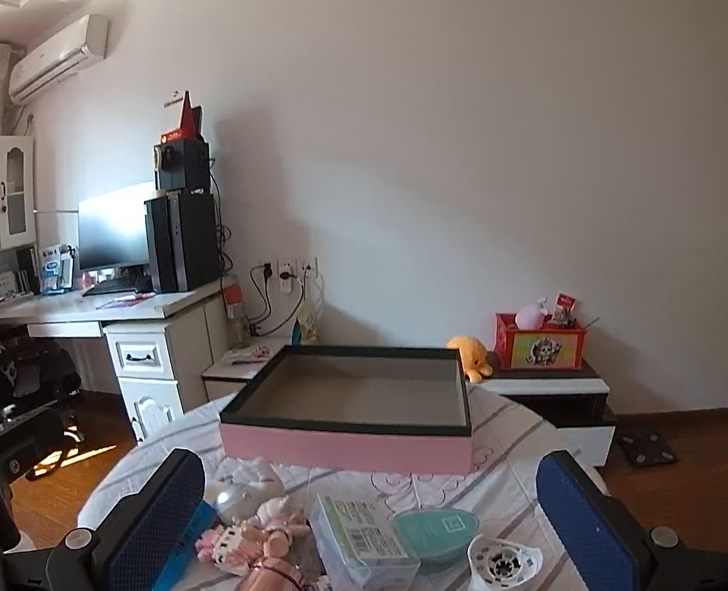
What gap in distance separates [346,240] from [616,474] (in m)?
1.452

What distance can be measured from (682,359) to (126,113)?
2.986 m

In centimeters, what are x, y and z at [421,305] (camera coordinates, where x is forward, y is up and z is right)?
(159.2, -3.9, 22.9)

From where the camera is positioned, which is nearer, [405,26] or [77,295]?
[405,26]

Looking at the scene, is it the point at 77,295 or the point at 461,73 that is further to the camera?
the point at 77,295

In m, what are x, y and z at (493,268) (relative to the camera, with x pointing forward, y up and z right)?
(1.524, 0.113, 0.511)

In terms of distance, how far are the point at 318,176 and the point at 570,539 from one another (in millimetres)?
1587

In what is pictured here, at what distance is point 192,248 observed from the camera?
1.391 m

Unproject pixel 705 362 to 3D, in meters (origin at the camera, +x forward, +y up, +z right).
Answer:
(1.426, -0.274, 1.713)

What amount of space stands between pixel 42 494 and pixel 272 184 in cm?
169.5

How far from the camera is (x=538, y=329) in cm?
134.4

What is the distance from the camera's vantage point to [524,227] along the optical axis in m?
1.477

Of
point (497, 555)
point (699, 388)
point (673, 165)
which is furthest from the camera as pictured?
point (699, 388)

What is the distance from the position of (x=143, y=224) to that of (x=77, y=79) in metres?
1.219

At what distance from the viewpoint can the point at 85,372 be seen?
6.589 ft

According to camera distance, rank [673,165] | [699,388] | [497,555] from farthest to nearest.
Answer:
[699,388], [673,165], [497,555]

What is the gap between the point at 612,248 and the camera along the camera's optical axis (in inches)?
56.35

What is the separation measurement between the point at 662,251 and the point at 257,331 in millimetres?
1835

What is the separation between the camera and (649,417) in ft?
4.969

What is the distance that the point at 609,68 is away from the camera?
1282mm

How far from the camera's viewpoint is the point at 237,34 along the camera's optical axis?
4.831 feet

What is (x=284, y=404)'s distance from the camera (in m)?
0.540
